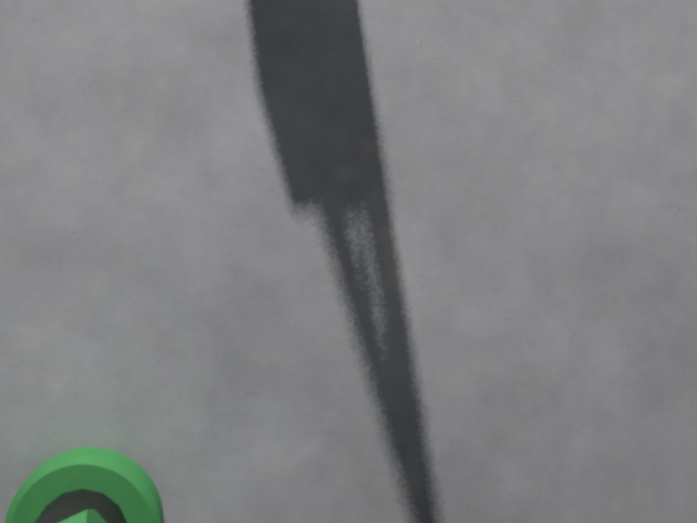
| lens-to-point x=687, y=442 distance | 61.4 cm. |
| point x=164, y=405 camera distance | 57.4 cm. |
| point x=76, y=422 observed depth | 56.8 cm. |
| measured distance point x=78, y=469 to point x=477, y=149 | 28.5 cm. |
| point x=76, y=422 distance from point x=687, y=442 | 35.7 cm. |
| spatial distance point x=650, y=213 to point x=164, y=405 | 30.4 cm. |
